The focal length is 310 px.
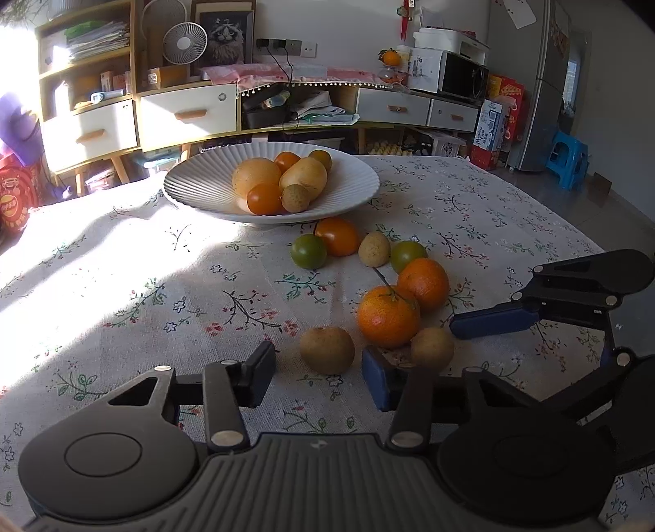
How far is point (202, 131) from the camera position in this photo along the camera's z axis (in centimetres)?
97.5

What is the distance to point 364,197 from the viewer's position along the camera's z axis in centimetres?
23.9

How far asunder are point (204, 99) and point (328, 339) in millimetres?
1086

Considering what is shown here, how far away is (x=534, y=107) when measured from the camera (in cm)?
141.5

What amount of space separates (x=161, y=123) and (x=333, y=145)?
771 mm

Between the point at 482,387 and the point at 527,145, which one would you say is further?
the point at 527,145

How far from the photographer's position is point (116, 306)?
17.2cm

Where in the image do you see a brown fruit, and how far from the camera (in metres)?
(326, 350), 0.147 metres

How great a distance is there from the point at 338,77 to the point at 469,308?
1.25m

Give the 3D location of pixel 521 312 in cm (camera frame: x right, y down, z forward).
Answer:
(11.0, 1.8, 13.8)

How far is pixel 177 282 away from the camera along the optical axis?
196 millimetres

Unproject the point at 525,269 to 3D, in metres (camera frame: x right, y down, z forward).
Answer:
(0.202, -0.010, 0.248)

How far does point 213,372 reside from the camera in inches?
3.88

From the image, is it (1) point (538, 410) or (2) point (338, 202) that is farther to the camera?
(2) point (338, 202)

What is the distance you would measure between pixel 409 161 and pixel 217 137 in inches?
33.39

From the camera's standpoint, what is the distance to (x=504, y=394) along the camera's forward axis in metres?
0.08

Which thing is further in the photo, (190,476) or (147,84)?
(147,84)

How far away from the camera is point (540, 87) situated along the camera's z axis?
4.299ft

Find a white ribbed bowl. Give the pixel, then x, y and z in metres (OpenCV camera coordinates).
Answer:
(352,180), at (0.035, -0.100, 0.294)
